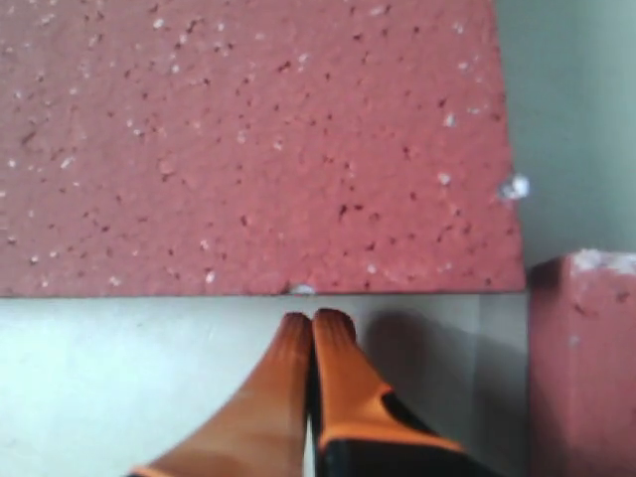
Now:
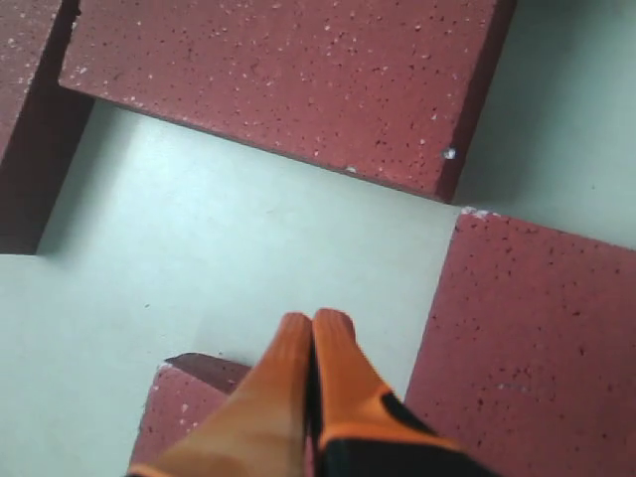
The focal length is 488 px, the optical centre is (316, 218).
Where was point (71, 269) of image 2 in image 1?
out of view
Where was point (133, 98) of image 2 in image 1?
out of view
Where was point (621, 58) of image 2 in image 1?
out of view
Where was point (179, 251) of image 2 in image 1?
out of view
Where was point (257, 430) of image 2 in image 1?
on the gripper
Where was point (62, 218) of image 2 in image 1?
out of view
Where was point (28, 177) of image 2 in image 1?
out of view
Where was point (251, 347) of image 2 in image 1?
out of view
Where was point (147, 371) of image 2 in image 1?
out of view
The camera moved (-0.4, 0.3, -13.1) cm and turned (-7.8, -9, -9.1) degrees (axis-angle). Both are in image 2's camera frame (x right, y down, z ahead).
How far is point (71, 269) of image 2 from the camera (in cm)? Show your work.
Same point in image 1: out of view, so can't triangulate
Depth ≈ 34.8 cm
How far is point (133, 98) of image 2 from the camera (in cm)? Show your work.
Same point in image 1: out of view, so can't triangulate
Depth ≈ 27.7 cm
